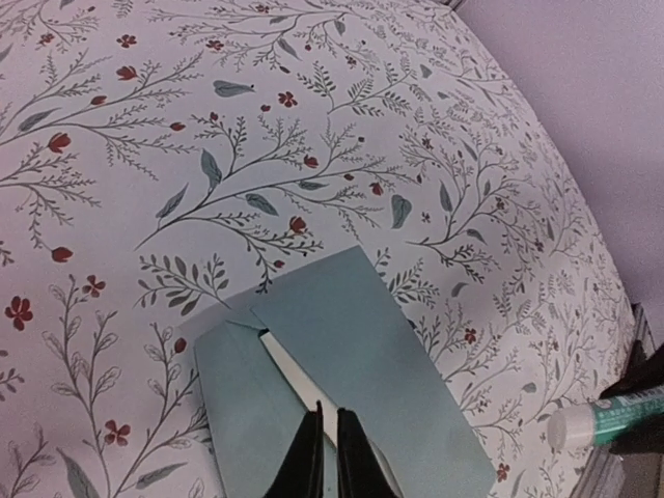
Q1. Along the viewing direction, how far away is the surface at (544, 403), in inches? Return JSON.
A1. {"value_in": 10.8}

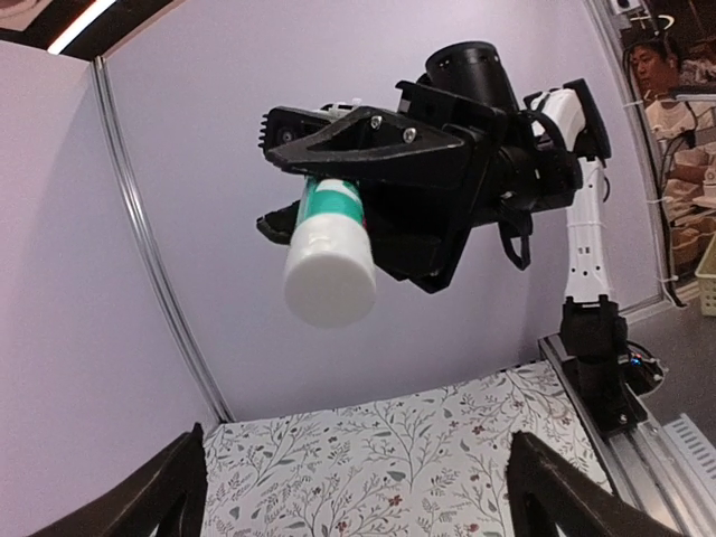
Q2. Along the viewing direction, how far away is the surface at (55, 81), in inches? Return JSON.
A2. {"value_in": 22.9}

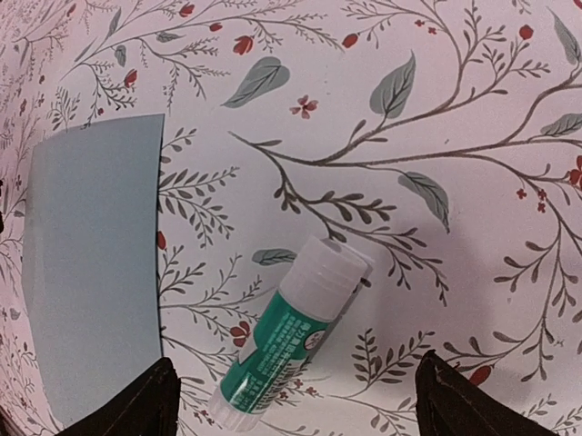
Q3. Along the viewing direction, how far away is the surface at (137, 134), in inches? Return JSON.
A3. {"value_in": 6.0}

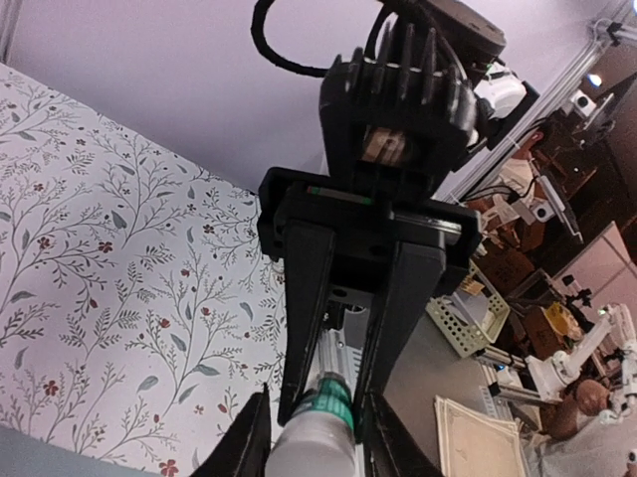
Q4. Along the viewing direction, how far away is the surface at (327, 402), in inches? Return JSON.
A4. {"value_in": 3.9}

